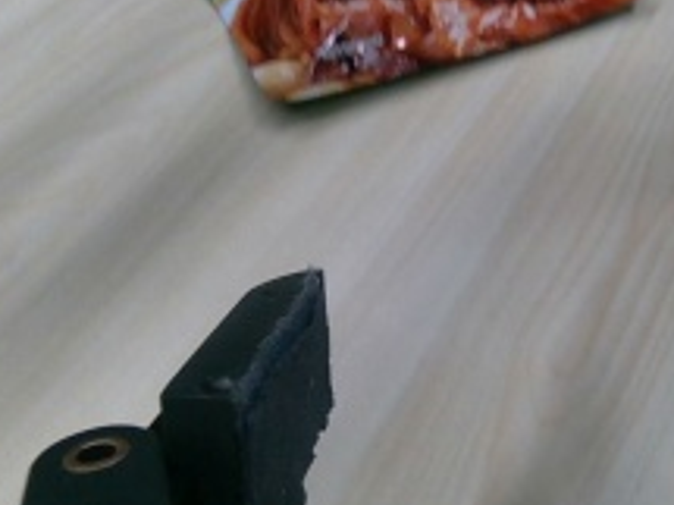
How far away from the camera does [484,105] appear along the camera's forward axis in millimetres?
236

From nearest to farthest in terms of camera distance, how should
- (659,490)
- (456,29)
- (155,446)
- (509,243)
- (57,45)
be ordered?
(155,446), (659,490), (509,243), (456,29), (57,45)

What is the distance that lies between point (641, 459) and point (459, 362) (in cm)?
5.2

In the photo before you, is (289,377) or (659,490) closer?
(289,377)

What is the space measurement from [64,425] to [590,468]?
0.428ft

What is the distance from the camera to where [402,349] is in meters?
0.181

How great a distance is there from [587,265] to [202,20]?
0.184 metres

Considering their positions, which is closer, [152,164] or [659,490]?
[659,490]

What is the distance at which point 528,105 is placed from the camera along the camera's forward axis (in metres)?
0.234

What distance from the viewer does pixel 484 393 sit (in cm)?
17.0

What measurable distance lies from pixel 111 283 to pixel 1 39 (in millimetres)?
139

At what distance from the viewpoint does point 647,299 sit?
17.9 cm

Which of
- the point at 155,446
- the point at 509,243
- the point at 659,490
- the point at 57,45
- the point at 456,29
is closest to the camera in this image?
the point at 155,446

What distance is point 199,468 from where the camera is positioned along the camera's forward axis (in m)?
0.073

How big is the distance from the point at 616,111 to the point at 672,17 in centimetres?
6.5

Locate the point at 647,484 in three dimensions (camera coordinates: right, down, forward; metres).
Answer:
(0.073, 0.055, 0.148)

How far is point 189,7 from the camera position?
0.293m

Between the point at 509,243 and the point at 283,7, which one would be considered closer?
the point at 509,243

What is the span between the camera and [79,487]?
0.218 ft

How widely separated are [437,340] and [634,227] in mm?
72

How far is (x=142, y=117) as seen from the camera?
0.831ft

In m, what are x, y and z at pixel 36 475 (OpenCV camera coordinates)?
(-0.028, 0.021, 0.069)

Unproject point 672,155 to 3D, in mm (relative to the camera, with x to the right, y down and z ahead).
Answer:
(111, -33, 210)
